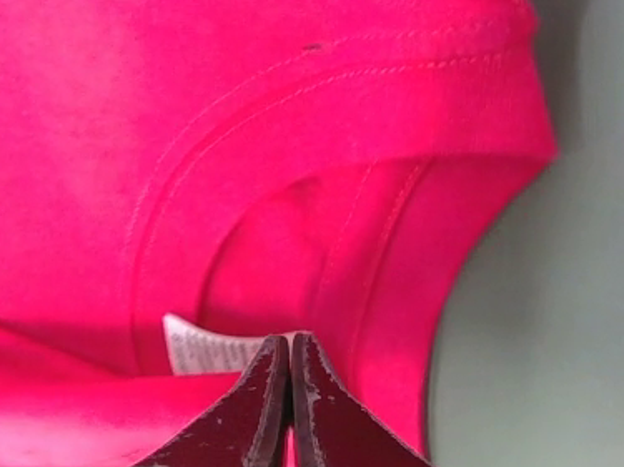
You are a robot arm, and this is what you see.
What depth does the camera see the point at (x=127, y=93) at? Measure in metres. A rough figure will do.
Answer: 0.15 metres
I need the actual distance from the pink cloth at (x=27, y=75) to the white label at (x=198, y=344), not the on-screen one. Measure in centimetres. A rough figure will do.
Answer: 8 centimetres
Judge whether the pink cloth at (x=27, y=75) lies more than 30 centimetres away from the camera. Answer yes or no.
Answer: no
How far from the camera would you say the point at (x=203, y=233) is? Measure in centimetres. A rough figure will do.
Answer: 16 centimetres
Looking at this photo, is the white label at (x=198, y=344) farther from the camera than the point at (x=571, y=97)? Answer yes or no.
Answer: yes
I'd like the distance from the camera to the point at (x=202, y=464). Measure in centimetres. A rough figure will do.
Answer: 8 centimetres
